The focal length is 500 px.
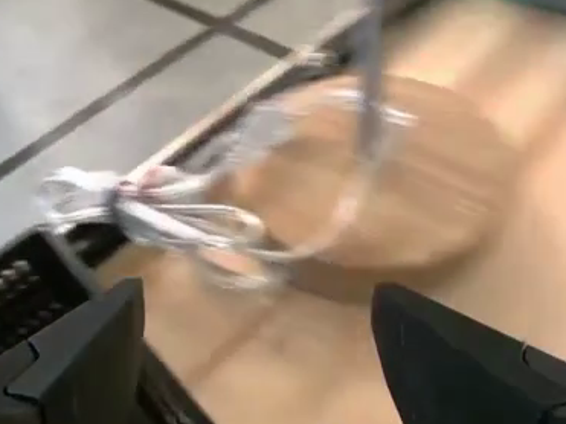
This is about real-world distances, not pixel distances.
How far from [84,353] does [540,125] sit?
0.31m

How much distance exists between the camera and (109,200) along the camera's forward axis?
0.803ft

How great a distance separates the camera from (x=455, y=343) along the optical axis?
79 mm

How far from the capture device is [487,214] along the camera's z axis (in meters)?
0.23

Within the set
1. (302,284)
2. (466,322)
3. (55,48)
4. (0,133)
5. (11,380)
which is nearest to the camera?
(11,380)

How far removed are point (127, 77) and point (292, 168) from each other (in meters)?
1.80

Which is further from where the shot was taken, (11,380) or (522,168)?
(522,168)

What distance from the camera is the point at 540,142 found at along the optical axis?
0.30 meters

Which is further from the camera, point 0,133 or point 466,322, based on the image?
point 0,133

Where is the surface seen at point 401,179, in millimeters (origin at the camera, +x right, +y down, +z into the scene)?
(56, -16, 248)

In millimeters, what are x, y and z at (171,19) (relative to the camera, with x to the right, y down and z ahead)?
(-483, -833, 2102)

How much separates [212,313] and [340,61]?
0.20 m

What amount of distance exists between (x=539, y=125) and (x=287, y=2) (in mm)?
1962

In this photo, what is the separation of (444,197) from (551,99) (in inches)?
5.24

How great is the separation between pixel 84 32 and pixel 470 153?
223.8 centimetres

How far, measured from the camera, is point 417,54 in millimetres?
362

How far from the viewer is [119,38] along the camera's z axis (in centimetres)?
205.4

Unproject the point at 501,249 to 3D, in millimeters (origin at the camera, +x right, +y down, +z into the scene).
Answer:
(106, 19, 258)

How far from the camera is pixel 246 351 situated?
0.765 ft

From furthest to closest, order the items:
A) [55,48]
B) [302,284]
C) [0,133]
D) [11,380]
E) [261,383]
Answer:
[55,48]
[0,133]
[302,284]
[261,383]
[11,380]

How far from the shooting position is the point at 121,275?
26.5 cm

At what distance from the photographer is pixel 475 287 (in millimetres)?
246

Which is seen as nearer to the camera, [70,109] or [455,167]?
[455,167]
